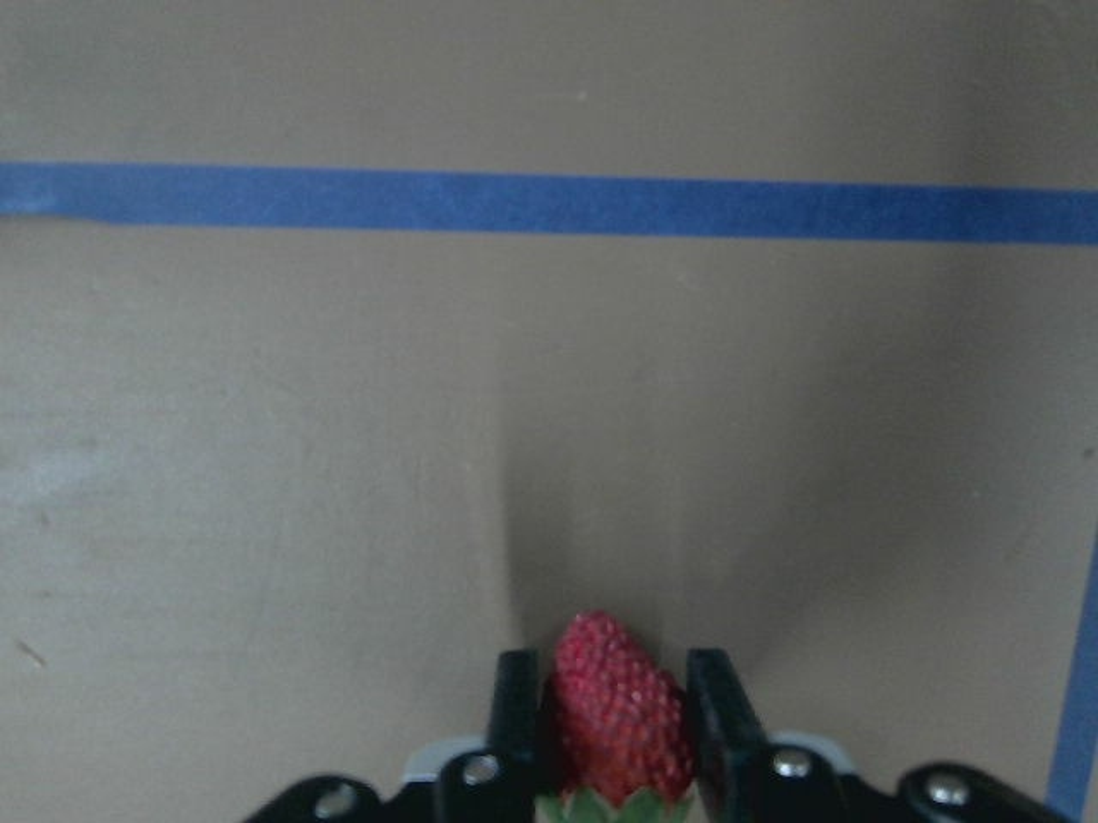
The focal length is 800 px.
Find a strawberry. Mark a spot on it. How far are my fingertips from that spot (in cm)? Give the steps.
Where the fingertips would meet: pixel (612, 700), depth ~ 16.0 cm
Strawberry: pixel (615, 703), depth ~ 14.0 cm
Forward = object depth - fingertip depth = 14.0 - 16.0 = -2.0 cm
Right of the fingertips ~ -0.1 cm
Down from the fingertips ~ -0.7 cm
Distance = sqrt(forward**2 + right**2 + down**2) = sqrt((-2.0)**2 + (-0.1)**2 + (-0.7)**2) = 2.1 cm
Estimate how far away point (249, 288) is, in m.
0.14
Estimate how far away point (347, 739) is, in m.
0.16
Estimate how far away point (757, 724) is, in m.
0.13
